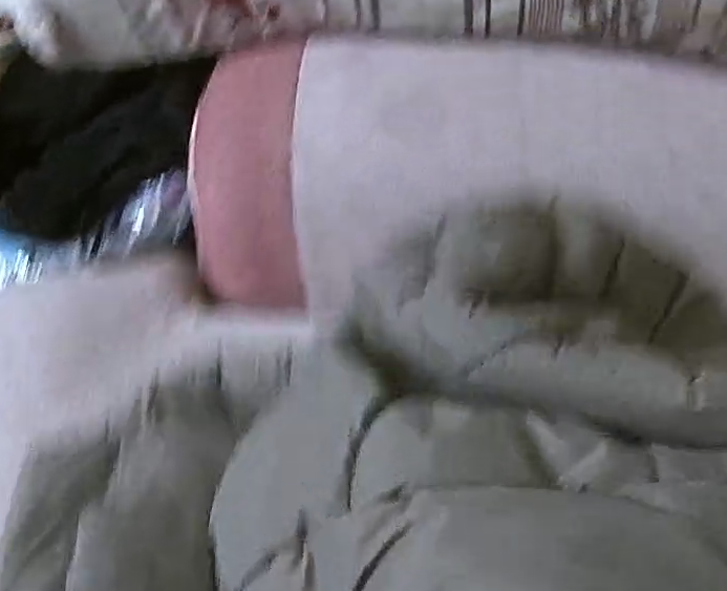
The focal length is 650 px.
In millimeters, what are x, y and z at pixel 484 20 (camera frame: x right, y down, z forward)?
(94, -229, 489)

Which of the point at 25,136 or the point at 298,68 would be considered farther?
the point at 25,136

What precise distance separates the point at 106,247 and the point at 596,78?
0.445 meters

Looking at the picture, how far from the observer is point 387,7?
487mm

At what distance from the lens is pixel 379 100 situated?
49.4 centimetres

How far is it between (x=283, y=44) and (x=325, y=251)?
191 millimetres

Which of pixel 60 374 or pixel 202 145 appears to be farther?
pixel 202 145

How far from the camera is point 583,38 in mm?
493

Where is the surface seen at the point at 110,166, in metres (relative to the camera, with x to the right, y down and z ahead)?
(-0.238, -0.136, 0.588)

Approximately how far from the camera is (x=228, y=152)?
1.717 feet

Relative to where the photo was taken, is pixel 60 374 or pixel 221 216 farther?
pixel 221 216

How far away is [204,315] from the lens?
53.8 cm

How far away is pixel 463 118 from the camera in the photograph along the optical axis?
486 millimetres

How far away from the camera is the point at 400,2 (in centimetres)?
48.3

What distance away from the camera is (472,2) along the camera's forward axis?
0.477m

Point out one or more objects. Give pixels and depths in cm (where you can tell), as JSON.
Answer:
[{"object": "jacket", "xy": [576, 520]}, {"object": "pink-ended bolster", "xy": [576, 182], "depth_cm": 47.8}]

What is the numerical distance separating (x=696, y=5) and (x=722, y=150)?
4.85 inches

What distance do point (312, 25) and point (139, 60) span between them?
0.170 meters
